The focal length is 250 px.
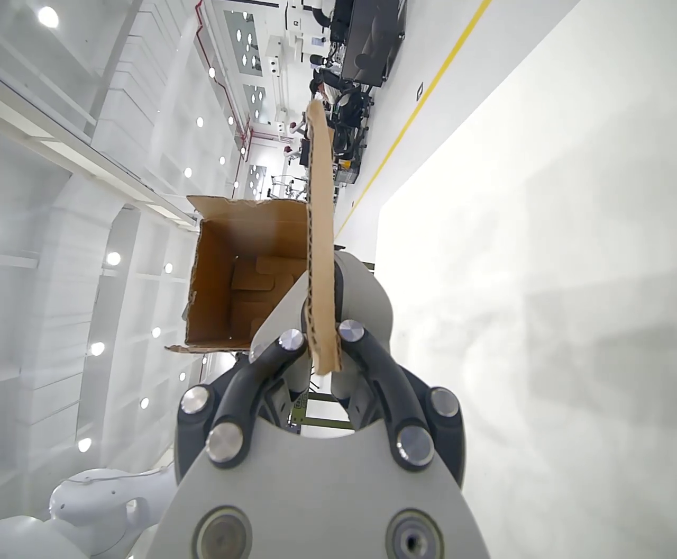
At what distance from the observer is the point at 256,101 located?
6.19 m

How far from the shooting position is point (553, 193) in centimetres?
21.9

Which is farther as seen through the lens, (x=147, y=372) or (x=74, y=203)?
(x=147, y=372)

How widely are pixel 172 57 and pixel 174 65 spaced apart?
153 mm

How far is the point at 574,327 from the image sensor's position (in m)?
0.18

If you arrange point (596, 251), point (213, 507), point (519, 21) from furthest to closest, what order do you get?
point (519, 21), point (596, 251), point (213, 507)

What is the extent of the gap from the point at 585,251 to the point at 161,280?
20.144 ft

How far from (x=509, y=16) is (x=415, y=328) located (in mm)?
1596

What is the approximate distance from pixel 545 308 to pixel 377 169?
2.81 meters

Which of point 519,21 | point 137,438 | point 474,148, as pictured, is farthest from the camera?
point 137,438

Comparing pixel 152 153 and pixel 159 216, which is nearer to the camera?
pixel 152 153

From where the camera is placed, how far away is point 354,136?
346.1 cm

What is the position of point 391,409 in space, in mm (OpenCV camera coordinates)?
(16, 37, 63)

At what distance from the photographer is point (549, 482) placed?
0.584 ft

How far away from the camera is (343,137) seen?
3.29 m

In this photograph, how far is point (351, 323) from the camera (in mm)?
85

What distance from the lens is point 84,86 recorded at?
10.193 ft

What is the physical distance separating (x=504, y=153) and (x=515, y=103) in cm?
5.7

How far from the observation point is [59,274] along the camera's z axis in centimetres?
343.3

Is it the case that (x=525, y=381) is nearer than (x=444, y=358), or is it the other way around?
(x=525, y=381)

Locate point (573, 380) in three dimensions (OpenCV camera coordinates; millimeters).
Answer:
(188, 90, 178)

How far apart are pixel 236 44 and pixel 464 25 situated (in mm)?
6026

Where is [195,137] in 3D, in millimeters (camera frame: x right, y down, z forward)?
(-3088, -2919, 5686)
